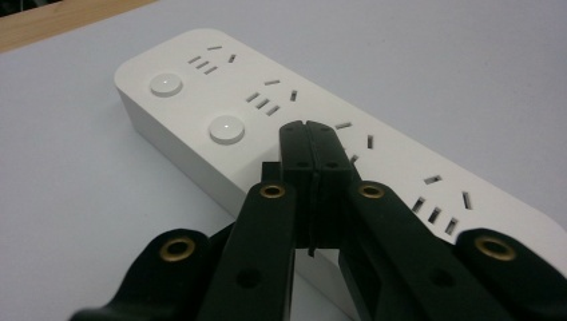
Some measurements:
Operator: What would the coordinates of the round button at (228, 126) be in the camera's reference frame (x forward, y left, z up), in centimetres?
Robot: (12.5, 2.4, 1.5)
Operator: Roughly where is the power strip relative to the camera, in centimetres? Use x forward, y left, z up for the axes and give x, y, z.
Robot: (13.7, 3.4, 3.0)
